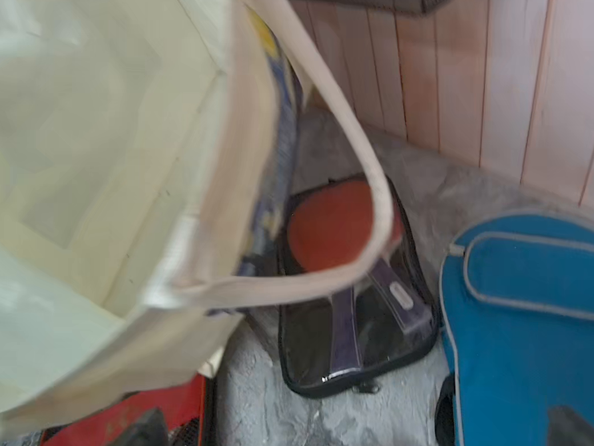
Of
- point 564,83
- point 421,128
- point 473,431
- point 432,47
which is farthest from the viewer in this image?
point 421,128

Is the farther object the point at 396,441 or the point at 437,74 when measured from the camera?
the point at 437,74

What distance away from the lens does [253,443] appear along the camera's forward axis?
39.5 cm

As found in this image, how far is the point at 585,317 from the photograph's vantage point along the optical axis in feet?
1.039

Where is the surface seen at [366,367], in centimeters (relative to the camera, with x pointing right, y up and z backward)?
(7.2, -13.5, -38.3)

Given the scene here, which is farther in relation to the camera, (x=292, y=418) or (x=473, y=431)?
(x=292, y=418)

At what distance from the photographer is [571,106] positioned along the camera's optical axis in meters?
0.388

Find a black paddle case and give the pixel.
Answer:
[351, 301]

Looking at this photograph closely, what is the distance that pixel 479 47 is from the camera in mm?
449

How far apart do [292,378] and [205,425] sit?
0.091 meters

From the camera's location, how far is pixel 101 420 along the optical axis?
43.3 centimetres

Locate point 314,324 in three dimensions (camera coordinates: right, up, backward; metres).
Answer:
(0.023, -0.106, -0.439)

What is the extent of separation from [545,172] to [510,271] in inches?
7.02

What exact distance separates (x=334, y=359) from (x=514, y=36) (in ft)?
1.294

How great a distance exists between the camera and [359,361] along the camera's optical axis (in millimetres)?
388

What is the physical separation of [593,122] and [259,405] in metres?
0.467

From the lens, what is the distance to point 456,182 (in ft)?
1.699

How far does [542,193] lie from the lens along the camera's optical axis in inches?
17.80
